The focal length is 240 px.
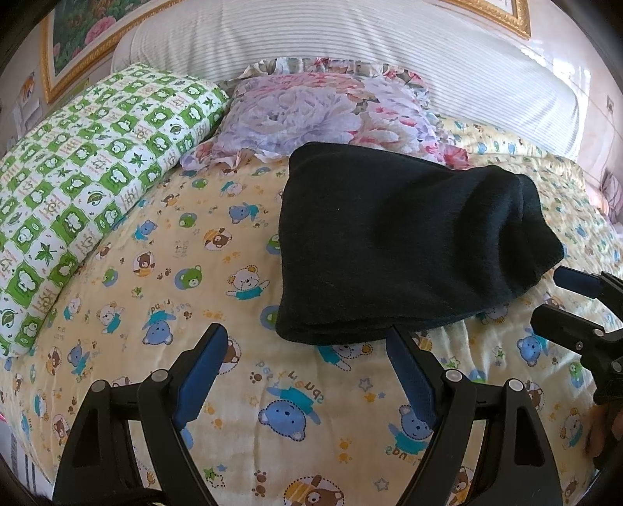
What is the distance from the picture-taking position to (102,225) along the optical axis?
22.7 centimetres

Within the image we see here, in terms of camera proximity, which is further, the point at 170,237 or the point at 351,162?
the point at 170,237

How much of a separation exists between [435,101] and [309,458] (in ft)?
2.093

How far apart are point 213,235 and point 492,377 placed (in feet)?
0.932

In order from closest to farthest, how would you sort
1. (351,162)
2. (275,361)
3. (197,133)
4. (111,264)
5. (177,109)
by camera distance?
(275,361) → (351,162) → (111,264) → (177,109) → (197,133)

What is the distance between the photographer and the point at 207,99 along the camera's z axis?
351 millimetres

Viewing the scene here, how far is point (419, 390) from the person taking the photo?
0.244 feet

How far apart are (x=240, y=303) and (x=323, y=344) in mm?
72

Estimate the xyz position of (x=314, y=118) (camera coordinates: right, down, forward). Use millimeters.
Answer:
(10, -214, 313)

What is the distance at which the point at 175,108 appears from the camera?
12.18 inches

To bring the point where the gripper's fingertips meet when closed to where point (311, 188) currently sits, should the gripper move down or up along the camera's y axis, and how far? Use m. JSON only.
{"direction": "up", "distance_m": 0.085}

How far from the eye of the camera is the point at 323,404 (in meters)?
0.125

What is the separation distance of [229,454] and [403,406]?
10.9 cm

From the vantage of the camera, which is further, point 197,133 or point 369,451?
point 197,133

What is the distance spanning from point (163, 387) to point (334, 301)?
89 millimetres

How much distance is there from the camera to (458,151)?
1.080 ft

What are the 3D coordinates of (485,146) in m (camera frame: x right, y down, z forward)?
(0.388, -0.252, 0.371)

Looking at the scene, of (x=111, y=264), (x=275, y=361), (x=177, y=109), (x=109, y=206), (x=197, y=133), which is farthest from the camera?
(x=197, y=133)

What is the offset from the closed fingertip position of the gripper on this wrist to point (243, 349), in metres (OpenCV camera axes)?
(-0.043, 0.024, 0.020)

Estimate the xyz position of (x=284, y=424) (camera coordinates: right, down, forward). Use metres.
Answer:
(-0.013, 0.095, 0.116)

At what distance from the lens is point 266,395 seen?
0.128 meters

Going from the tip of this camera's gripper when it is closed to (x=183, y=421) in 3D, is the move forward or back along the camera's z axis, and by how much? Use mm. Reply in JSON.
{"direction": "back", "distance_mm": 74}

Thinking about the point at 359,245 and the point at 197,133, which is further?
the point at 197,133

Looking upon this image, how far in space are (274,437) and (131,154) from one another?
0.384 m

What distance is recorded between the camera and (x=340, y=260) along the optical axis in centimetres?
13.2

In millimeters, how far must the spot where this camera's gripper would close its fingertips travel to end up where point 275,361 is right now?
38

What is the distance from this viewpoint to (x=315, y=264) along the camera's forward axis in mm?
130
